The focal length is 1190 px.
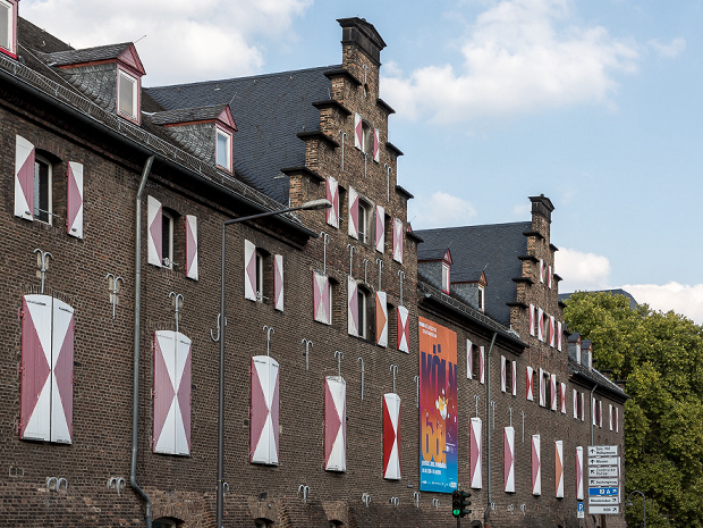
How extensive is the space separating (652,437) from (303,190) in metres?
42.6

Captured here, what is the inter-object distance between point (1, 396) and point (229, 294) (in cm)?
796

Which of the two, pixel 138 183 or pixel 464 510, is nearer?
pixel 138 183

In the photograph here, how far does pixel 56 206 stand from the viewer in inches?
776

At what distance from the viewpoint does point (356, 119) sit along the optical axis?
3250cm

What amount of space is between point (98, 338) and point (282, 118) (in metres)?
13.6

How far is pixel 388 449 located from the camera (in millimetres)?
33242

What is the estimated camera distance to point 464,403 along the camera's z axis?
40434mm

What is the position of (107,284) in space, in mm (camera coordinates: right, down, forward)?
(-4286, 358, 20901)

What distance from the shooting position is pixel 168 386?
22.6 m

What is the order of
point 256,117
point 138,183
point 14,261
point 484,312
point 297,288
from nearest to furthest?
point 14,261 → point 138,183 → point 297,288 → point 256,117 → point 484,312

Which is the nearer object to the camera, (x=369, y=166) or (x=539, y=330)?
(x=369, y=166)

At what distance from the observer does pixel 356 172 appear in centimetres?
3231

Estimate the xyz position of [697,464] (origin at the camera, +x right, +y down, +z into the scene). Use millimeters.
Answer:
(18453, 10691, 63171)

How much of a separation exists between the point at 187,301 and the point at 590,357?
1675 inches

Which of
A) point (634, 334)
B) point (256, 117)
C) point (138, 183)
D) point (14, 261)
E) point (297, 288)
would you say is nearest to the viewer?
point (14, 261)

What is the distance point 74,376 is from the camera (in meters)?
19.7

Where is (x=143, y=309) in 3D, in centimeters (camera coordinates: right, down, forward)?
(-384, 84, 2198)

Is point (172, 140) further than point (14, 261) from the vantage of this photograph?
Yes

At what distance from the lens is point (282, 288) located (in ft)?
90.6

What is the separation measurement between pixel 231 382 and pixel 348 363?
21.1 ft

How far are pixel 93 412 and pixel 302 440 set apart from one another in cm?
866

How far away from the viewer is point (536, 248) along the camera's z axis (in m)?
51.3
